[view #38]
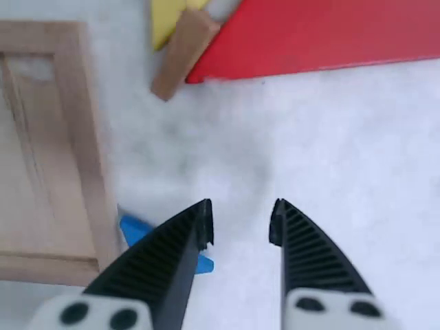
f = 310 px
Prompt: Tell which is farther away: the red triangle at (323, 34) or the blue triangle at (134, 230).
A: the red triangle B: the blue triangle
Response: B: the blue triangle

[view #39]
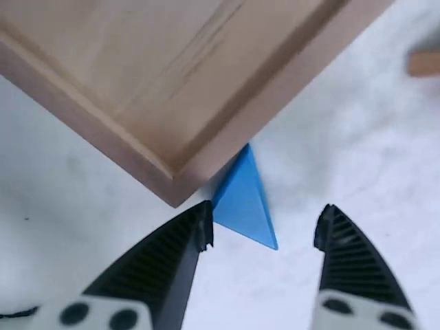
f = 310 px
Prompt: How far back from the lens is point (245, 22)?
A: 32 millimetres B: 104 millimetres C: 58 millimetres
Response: B: 104 millimetres

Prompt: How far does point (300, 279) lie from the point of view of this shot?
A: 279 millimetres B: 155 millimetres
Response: B: 155 millimetres

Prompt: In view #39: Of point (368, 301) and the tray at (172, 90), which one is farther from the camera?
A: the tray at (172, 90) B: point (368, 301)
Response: A: the tray at (172, 90)

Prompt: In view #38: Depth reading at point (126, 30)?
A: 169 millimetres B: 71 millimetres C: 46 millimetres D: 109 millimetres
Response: D: 109 millimetres

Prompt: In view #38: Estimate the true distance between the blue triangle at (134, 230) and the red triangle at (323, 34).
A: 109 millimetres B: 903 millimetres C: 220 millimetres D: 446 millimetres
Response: A: 109 millimetres

